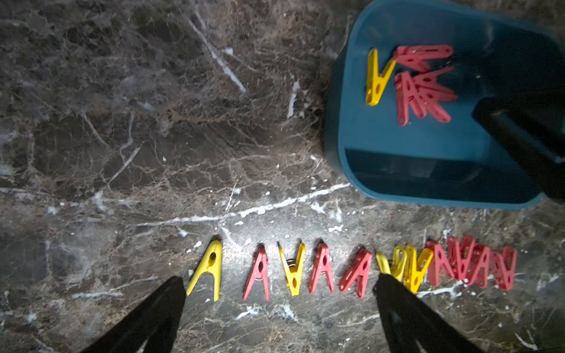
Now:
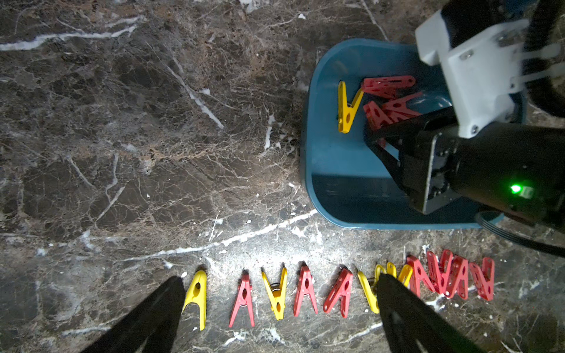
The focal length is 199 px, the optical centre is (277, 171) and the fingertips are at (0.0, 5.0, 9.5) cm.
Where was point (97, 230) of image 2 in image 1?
[110, 192]
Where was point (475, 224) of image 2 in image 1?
[504, 206]
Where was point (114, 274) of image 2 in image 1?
[126, 239]
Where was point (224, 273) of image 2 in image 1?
[239, 245]
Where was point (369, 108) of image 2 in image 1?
[401, 80]
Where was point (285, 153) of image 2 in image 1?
[308, 124]
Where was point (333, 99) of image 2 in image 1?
[363, 67]
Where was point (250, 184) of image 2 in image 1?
[271, 153]
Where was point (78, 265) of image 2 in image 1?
[89, 227]
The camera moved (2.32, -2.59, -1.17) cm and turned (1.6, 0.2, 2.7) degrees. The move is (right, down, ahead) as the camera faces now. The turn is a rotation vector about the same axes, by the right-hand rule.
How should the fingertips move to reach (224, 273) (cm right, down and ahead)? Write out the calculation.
Match in image 1: (239, 245)
Lens distortion: small, but non-square pixels can throw off triangulation
Depth by eye ≈ 23.5 cm
Right of the camera ≈ -6.3 cm
Down from the camera ≈ 11.4 cm
From the fingertips = (right, down, depth) − fingertips = (-6.3, 11.4, 23.5) − (0.0, 5.0, 9.5) = (-6.3, 6.4, 14.0) cm
Between the fingers? no
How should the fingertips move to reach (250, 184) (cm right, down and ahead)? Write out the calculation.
Match in image 1: (271, 153)
Lens distortion: small, but non-square pixels can throw off triangulation
Depth by eye ≈ 23.6 cm
Right of the camera = (x − centre x) × depth ÷ focal length = (250 − 277) × 23.6 ÷ 199 = -3.2 cm
Down from the camera = (y − centre y) × depth ÷ focal length = (184 − 171) × 23.6 ÷ 199 = 1.5 cm
From the fingertips = (right, down, depth) − fingertips = (-3.2, 1.5, 23.6) − (0.0, 5.0, 9.5) = (-3.2, -3.5, 14.1) cm
Between the fingers? no
